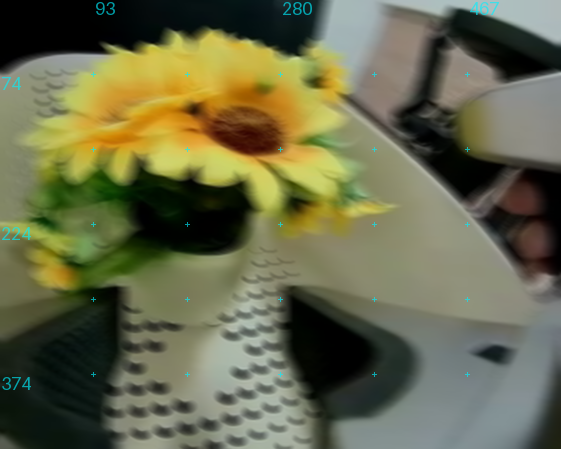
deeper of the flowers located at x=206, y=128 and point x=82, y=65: Point x=82, y=65.
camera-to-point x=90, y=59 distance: 11 centimeters.
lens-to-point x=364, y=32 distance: 255 centimeters.
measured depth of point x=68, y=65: 10 centimeters.
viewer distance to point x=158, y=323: 16 centimeters.
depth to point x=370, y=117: 286 centimeters.
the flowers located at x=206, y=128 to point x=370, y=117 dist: 327 centimeters.
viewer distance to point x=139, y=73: 9 centimeters.
